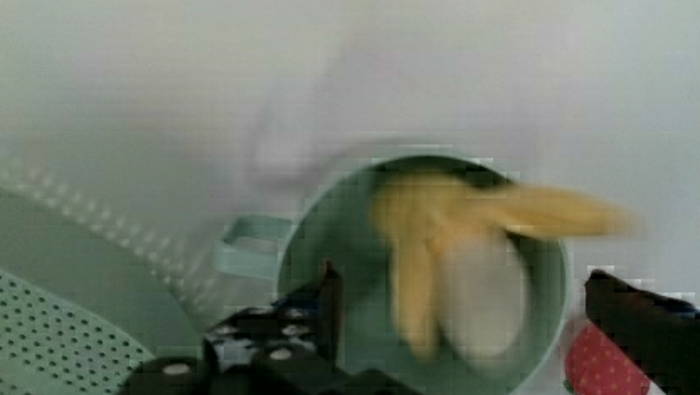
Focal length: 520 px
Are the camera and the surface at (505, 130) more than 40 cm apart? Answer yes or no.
No.
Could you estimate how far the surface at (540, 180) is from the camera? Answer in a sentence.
The depth of the surface at (540, 180) is 27.7 cm.
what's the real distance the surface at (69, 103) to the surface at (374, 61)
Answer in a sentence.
Between the surface at (69, 103) and the surface at (374, 61), the distance is 17.3 cm.
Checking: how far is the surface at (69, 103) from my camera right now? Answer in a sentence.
The depth of the surface at (69, 103) is 29.5 cm.
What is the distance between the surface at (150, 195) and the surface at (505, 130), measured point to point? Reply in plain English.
Straight-line distance, the surface at (150, 195) to the surface at (505, 130): 19.8 cm.
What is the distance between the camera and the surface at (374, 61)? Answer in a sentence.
The surface at (374, 61) lies at roughly 28.7 cm from the camera.
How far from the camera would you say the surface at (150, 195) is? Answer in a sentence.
The depth of the surface at (150, 195) is 28.9 cm.
